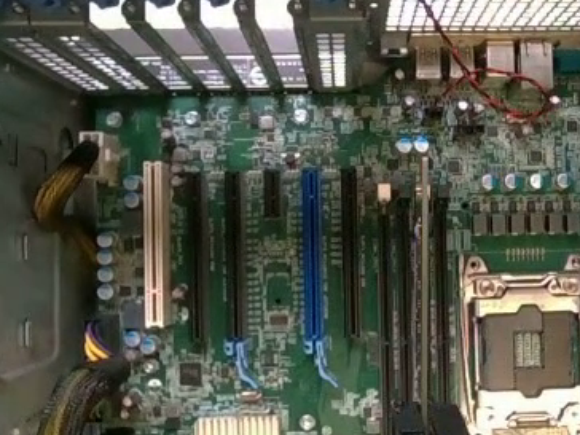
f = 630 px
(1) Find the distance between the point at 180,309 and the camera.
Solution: 0.347 meters.
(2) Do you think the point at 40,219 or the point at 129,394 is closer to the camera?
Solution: The point at 40,219.
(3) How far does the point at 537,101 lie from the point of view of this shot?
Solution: 0.335 meters.
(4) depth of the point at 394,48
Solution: 0.317 meters.
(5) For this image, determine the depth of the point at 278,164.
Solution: 0.348 meters.
